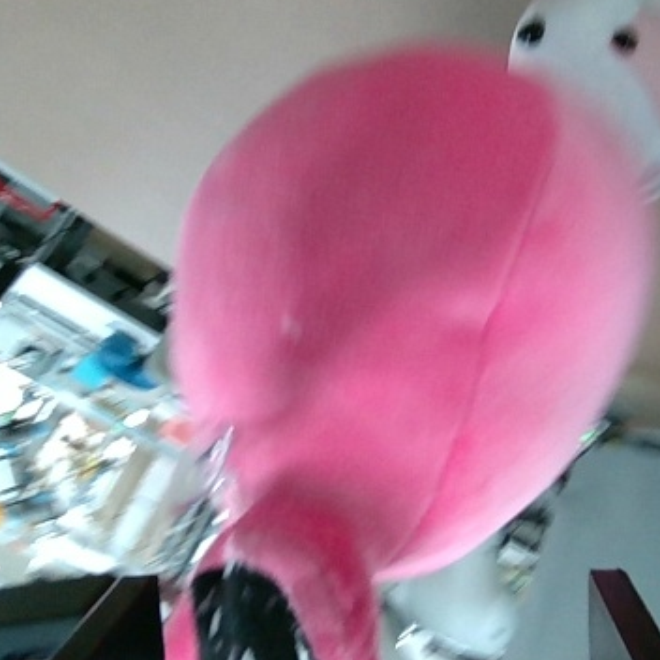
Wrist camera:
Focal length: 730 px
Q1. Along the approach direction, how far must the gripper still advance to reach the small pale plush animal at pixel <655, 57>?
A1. Around 174 mm to go.

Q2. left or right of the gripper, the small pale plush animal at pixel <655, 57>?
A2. Confirmed: right.

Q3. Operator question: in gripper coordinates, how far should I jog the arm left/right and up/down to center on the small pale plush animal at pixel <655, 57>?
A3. Move 114 mm to the right and 157 mm up.

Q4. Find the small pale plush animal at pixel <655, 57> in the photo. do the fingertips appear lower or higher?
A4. The fingertips are lower in the photo.

